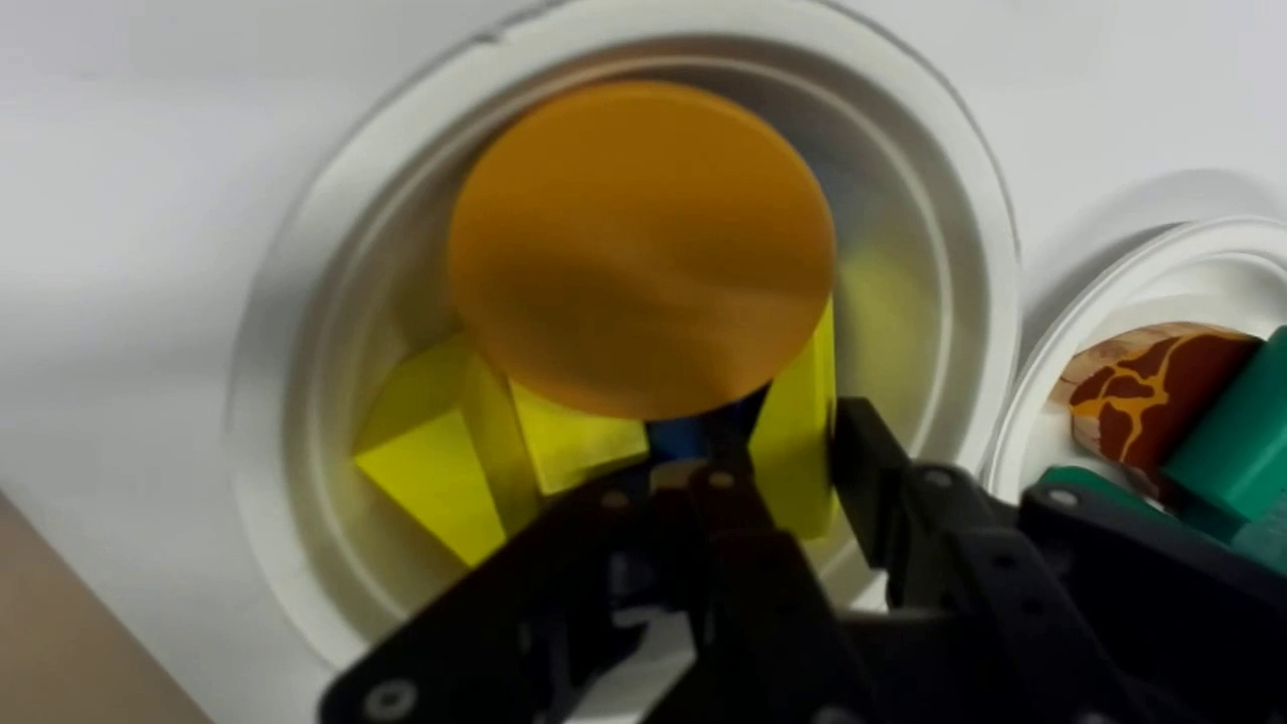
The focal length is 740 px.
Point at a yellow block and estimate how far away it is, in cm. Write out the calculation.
Location: (792, 425)
Edges: (757, 421), (831, 421)
Apparent size = 831 - 757 = 74 px
True size: about 1.6 cm
Depth = focal length * true size / apparent size = 740 * 1.6 / 74 = 16.0 cm
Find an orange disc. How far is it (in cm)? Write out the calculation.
Location: (640, 247)
Edges: (452, 225), (832, 274)
Apparent size = sqrt((832 - 452)^2 + (274 - 225)^2) = 383 px
True size: about 7.1 cm
Depth = focal length * true size / apparent size = 740 * 7.1 / 383 = 13.7 cm
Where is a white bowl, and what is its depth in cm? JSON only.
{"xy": [797, 58], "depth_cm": 13.4}
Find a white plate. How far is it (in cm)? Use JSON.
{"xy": [1204, 275], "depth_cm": 24.7}
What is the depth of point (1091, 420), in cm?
24.7
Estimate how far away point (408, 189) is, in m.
0.124
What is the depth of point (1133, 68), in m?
0.219
